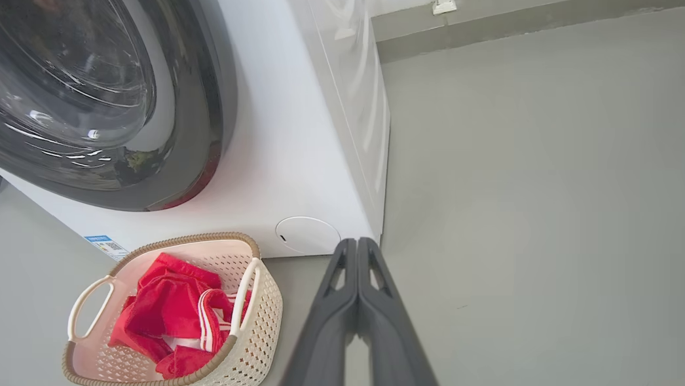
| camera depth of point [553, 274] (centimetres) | 41 |
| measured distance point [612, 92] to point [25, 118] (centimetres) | 97 |
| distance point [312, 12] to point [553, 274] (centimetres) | 42 |
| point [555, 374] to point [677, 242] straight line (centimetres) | 24 |
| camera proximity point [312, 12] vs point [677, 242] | point [312, 12] |
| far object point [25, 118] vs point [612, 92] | point [612, 92] |
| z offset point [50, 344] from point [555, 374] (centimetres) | 26 |
